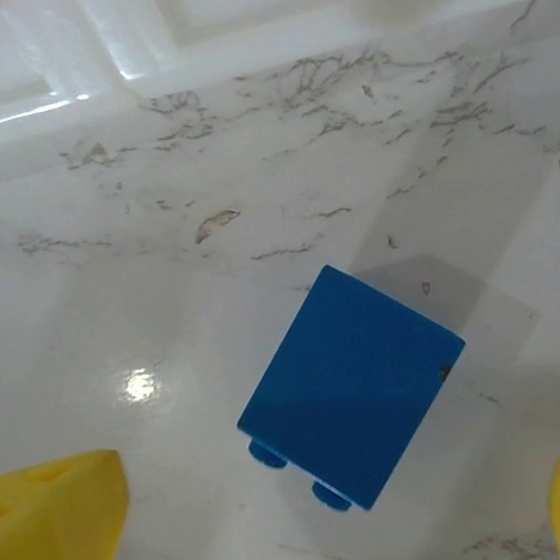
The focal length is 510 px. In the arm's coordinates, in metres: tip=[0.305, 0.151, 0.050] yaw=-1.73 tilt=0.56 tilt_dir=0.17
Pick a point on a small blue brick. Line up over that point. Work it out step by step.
Small blue brick: pixel (352, 386)
Spot straight below the gripper: (349, 466)
Offset right in the image: about 0.000 m
Offset up in the image: about 0.016 m
Image right, in the arm's axes = (cos(yaw), sin(yaw)) = (cos(-1.73), sin(-1.73)) = (-0.159, -0.987)
Image up, in the arm's axes = (-sin(yaw), cos(yaw)) = (0.987, -0.159)
Move = offset right * image right + offset up * image up = 0.000 * (-0.159, -0.987) + 0.016 * (0.987, -0.159) = (0.016, -0.003) m
Target = tip + move = (0.305, 0.151) + (0.016, -0.003) = (0.321, 0.148) m
Distance to move = sqrt(0.016^2 + (-0.003)^2) = 0.016 m
Lined up to begin with (within 0.02 m)? 0.016 < 0.02, so yes
